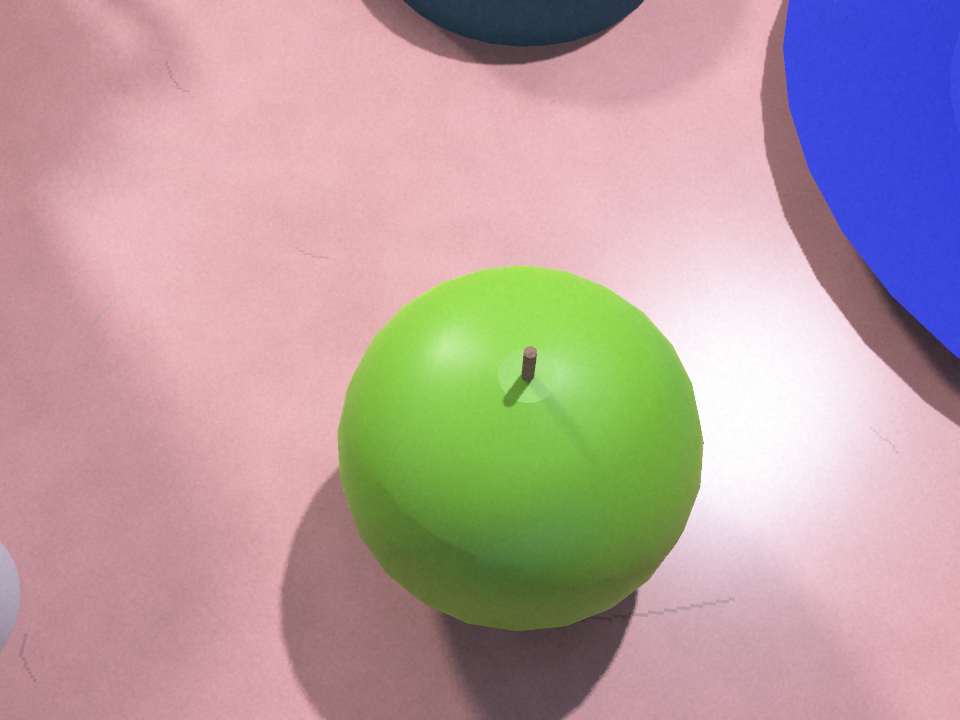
What is the distance between the camera and pixel column 878, row 309 (mm)? Reply in plain English. -> 311 millimeters.
Depth estimate for pixel column 443, row 21, please. In mm, please. Reply in plain English. -> It's about 349 millimeters away.
Is pixel column 202, row 164 farther from the camera than pixel column 531, row 312? (yes/no) -> Yes
Please compute the straight-line distance between pixel column 286, row 626 and pixel column 723, row 213. In mm, please. Reply in plain English. -> Roughly 163 millimeters.
Which of these two is further from the camera: pixel column 286, row 626, pixel column 569, row 496? Reply in plain English. -> I'd go with pixel column 286, row 626.
Where along the depth axis is pixel column 723, row 213, counting from the camera (mm)? Reply in plain English. -> Pixel column 723, row 213 sits about 324 millimeters away.
how far away is pixel column 569, row 496 from pixel column 202, row 164
In mm, please. Reply in plain English. -> Roughly 169 millimeters in a straight line.
